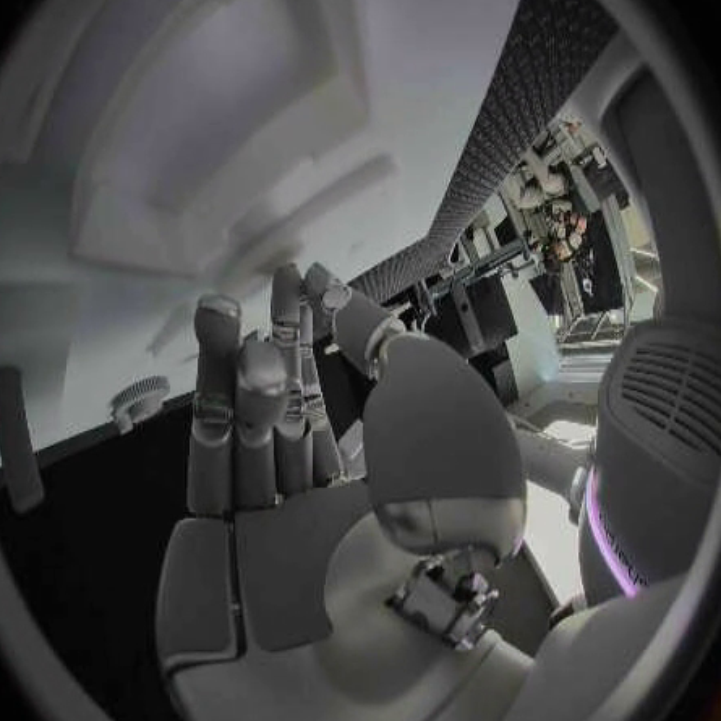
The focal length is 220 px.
[request] I want to know how far the spot at <154, 342> is from the camera. Tell me briefly.
[reply] Its depth is about 100 millimeters.
[request] Which is farther from the spot the photo was taken from, the spot at <478, 135> or the spot at <422, 238>? Tell me briefly.
[reply] That would be the spot at <422, 238>.
[request] For this image, determine the depth of the spot at <287, 195>. Tell me briefly.
[reply] The camera is 74 millimeters from the spot at <287, 195>.
